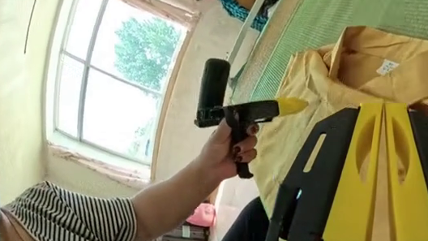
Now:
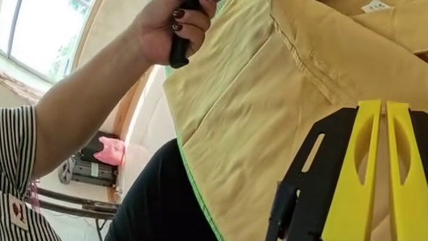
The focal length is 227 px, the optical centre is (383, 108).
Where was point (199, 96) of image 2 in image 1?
[271, 162]
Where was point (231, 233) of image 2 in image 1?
out of view
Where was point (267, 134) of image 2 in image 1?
hidden
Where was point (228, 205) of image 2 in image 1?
out of view
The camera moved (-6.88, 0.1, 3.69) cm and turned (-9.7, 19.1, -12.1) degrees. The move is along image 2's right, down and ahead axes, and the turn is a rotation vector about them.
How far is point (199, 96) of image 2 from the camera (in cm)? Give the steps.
In image 1: (271, 162)
Lens distortion: too large to triangulate
Depth: about 29.0 cm
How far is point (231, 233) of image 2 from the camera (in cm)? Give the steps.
In image 1: out of view, so can't triangulate
Depth: about 20.7 cm
